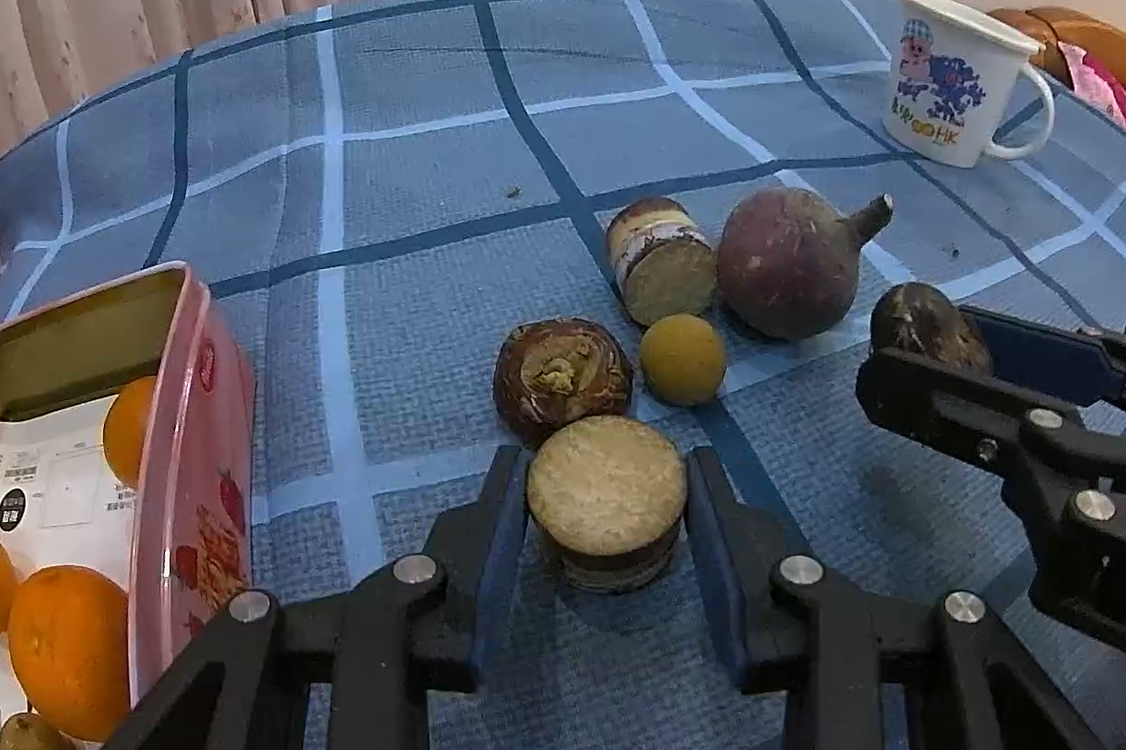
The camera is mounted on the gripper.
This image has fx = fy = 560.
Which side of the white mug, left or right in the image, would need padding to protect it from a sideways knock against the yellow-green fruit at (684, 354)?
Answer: left
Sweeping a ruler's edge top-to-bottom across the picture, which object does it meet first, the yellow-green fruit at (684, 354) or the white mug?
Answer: the white mug
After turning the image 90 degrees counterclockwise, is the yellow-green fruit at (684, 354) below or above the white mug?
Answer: below
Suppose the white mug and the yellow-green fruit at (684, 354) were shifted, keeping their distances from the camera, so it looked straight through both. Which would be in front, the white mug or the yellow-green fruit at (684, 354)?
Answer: the yellow-green fruit
